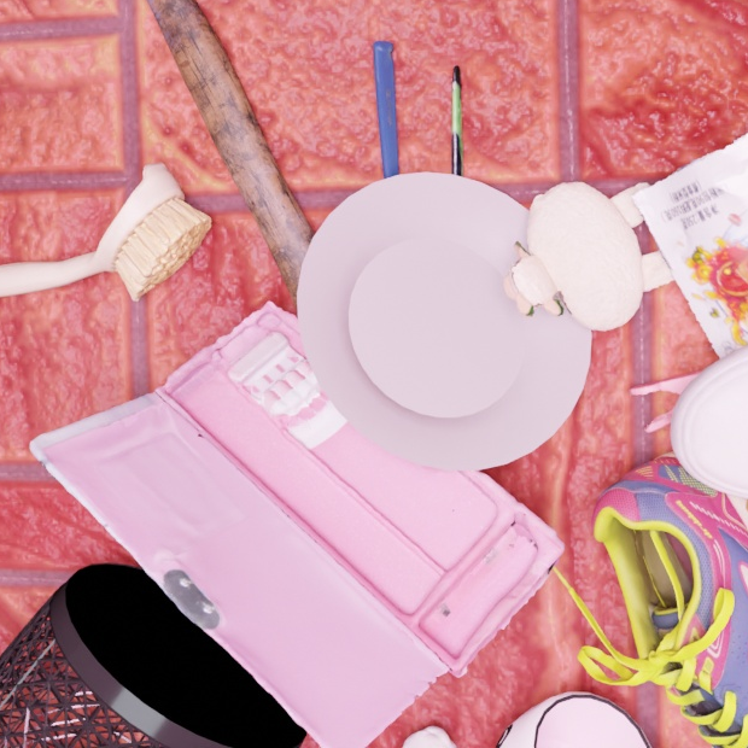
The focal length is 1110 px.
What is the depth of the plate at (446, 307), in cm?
62.0
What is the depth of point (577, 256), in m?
0.597
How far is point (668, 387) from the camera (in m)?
0.622
